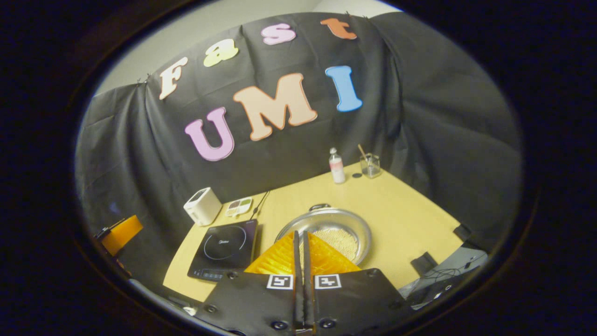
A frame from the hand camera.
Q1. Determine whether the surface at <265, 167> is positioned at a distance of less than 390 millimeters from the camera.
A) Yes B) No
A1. B) No

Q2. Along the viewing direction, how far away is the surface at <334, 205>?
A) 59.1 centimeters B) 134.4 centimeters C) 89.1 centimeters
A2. A) 59.1 centimeters

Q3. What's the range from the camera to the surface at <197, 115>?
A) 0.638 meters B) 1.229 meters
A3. A) 0.638 meters

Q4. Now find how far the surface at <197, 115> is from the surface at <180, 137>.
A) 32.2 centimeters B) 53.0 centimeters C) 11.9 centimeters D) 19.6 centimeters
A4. D) 19.6 centimeters

